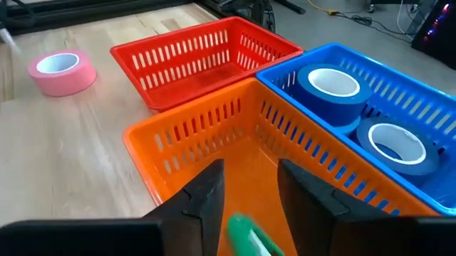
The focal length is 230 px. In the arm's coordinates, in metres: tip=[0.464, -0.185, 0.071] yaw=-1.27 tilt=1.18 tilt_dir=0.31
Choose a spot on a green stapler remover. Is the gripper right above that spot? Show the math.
Green stapler remover: pixel (249, 238)
Spot straight below the gripper: (248, 222)
Error right in the picture: about 0.000 m
Error up in the picture: about -0.010 m
Picture right, in the arm's axes = (cos(yaw), sin(yaw)) = (cos(-1.27), sin(-1.27)) = (0.296, -0.955)
Picture up, in the arm's axes = (-sin(yaw), cos(yaw)) = (0.955, 0.296)
Move = error right * picture right + error up * picture up = 0.000 * (0.296, -0.955) + (-0.010) * (0.955, 0.296) = (-0.010, -0.003) m
Target = tip + move = (0.464, -0.185) + (-0.010, -0.003) = (0.454, -0.188) m
Length of the move = sqrt((-0.010)^2 + (-0.003)^2) = 0.010 m
Lined up (within 0.02 m)? 0.010 < 0.02, so yes
